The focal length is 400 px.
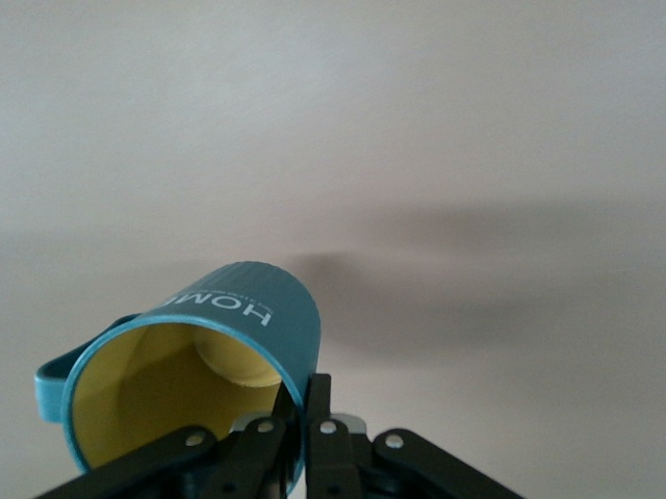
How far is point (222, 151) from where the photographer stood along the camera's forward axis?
0.959 feet

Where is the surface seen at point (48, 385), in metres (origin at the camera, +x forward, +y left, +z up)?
(0.157, 0.113, -0.053)

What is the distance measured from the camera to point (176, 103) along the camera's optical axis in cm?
28.6

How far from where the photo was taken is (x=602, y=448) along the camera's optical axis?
32.7 centimetres

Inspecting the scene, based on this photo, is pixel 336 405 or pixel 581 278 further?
pixel 336 405

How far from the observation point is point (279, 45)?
0.886 ft

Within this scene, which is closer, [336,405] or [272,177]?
[272,177]

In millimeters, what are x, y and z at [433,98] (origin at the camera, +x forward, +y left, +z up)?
(270, -66, 103)

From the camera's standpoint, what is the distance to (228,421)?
200 mm

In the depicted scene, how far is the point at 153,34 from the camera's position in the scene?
27.6cm

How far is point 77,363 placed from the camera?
0.13 metres

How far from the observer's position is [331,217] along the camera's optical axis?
29.8 cm

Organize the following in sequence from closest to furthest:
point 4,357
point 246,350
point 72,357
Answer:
point 72,357, point 246,350, point 4,357

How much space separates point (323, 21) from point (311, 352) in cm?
21.7

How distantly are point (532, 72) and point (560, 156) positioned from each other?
59 millimetres

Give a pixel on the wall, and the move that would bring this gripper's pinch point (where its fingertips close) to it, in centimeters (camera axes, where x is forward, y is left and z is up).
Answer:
(416,135), offset (11.3, -6.7, 13.9)

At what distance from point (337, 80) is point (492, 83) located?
10.3 cm

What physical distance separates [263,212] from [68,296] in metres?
0.19
